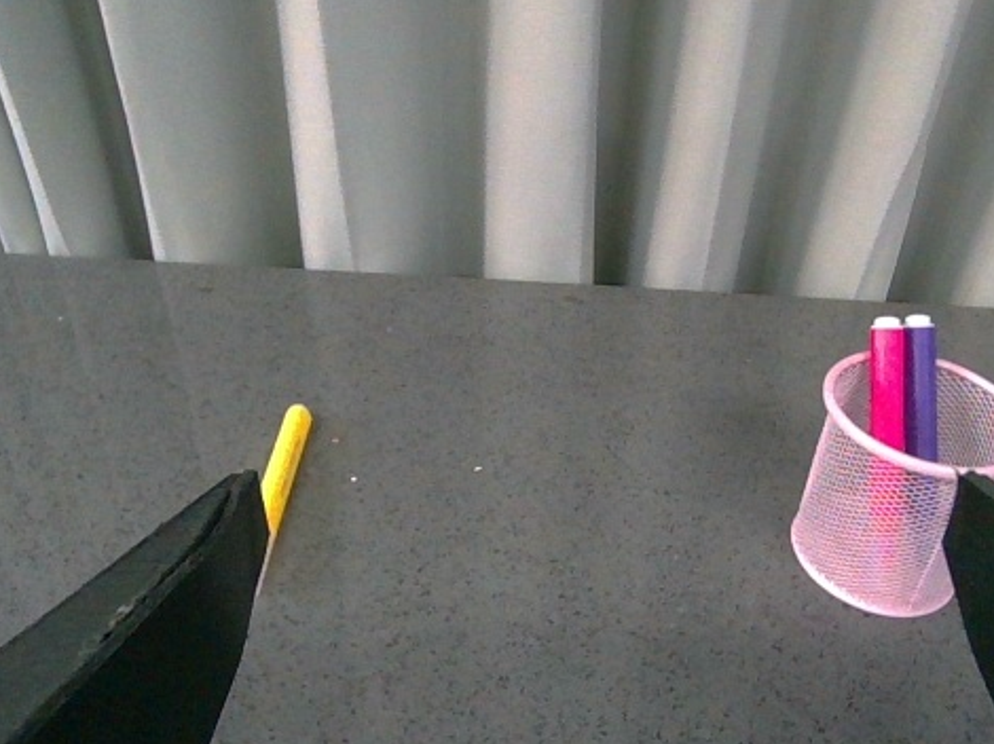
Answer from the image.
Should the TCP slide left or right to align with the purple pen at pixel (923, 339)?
Right.
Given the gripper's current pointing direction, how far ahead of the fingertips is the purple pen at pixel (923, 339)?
Around 25.0 centimeters.
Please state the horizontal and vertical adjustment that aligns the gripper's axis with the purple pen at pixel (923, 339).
Right: 17.4 centimeters; down: 12.5 centimeters.
